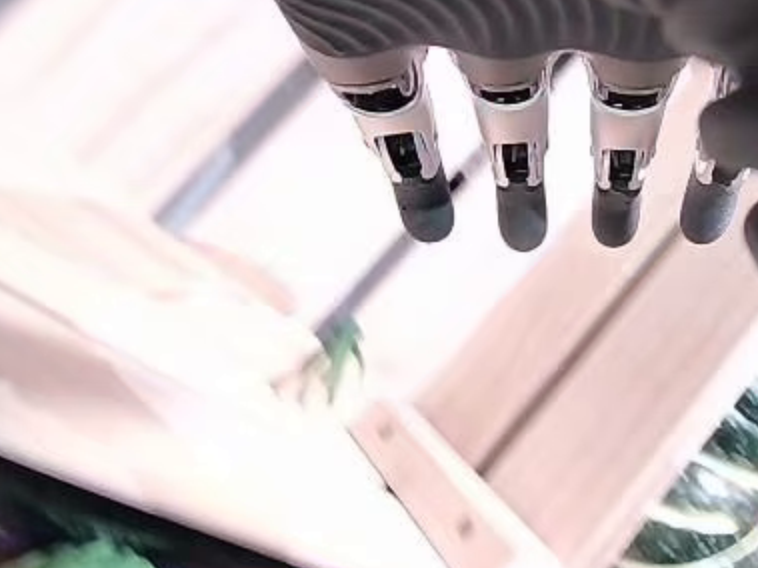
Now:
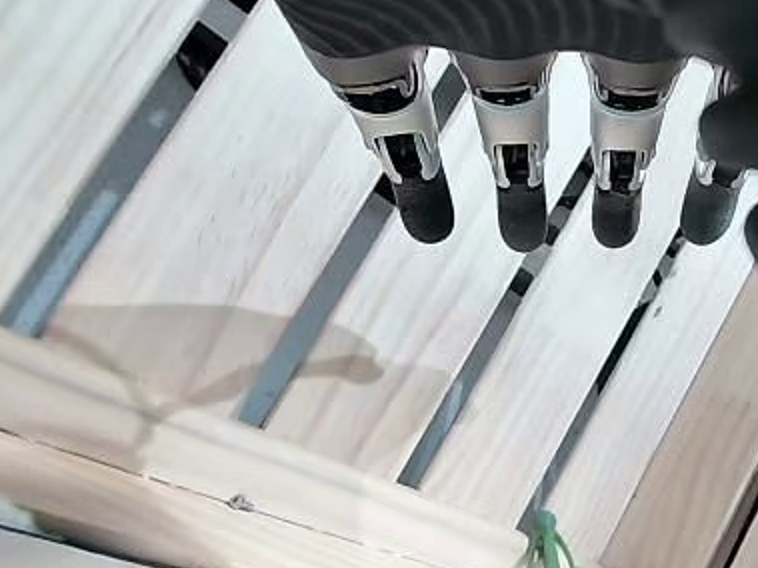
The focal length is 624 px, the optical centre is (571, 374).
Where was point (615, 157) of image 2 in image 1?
on the gripper
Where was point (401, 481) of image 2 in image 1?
[164, 222]
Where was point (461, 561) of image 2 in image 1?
[224, 339]
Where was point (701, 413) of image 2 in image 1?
[554, 264]
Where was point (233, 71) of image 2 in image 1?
out of view
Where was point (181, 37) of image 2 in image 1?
out of view
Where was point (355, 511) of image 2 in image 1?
[80, 231]
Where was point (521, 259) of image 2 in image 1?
out of view
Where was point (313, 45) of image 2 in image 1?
on the gripper
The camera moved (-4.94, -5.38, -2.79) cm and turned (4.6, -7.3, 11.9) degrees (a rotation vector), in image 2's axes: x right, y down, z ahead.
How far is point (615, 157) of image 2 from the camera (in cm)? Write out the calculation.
In image 1: it moves with the camera, so can't triangulate
Depth ≈ 15.1 cm
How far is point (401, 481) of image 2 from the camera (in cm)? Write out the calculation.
In image 1: (164, 222)
Lens distortion: small
With the camera's turn undone = (164, 222) rotated by (-4.6, 7.3, -11.9) degrees = (257, 354)
Disparity in x = 257 - 401 = -144 px
Pixels from centre = 257 - 571 = -314 px
Depth = (focal length × move right - pixels from centre × move ahead) / disparity = (624 × (-4.94) - (-314) × (-2.79)) / (-144) = (-3082.56 - 876.06) / (-144) = -3958.62 / (-144) = 27.5 cm
